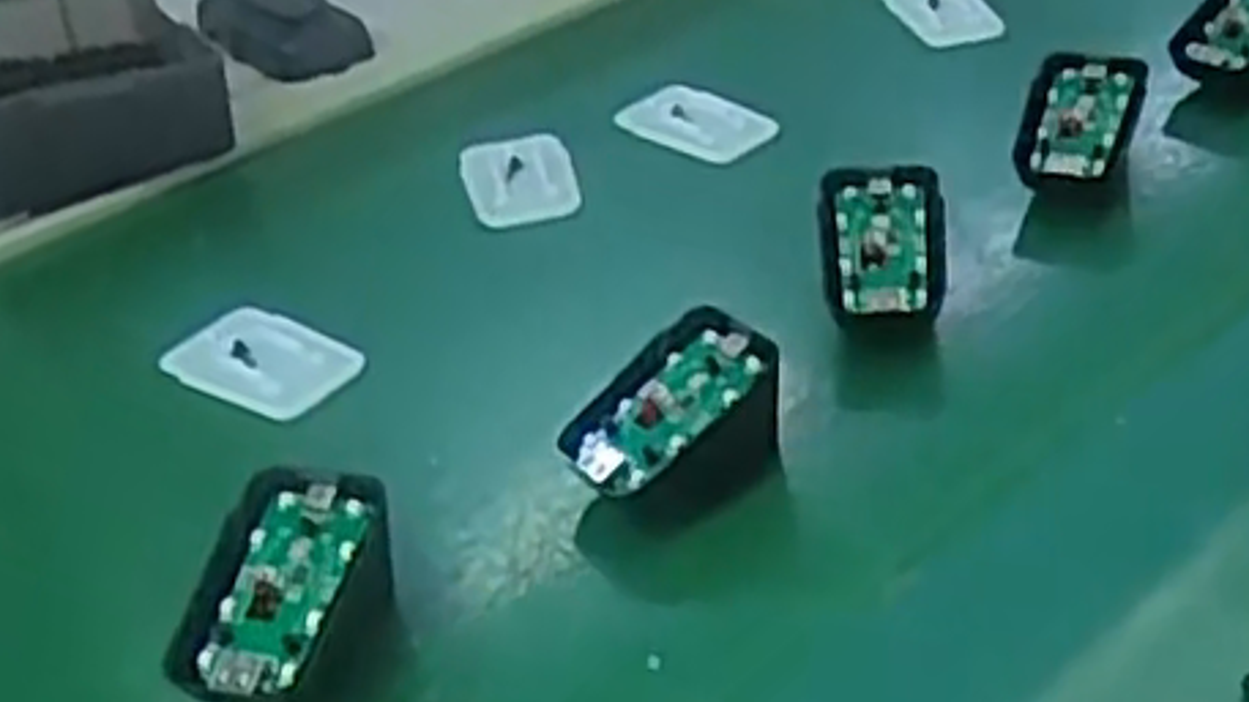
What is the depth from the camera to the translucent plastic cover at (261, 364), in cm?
56.5
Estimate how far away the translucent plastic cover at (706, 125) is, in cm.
70.1
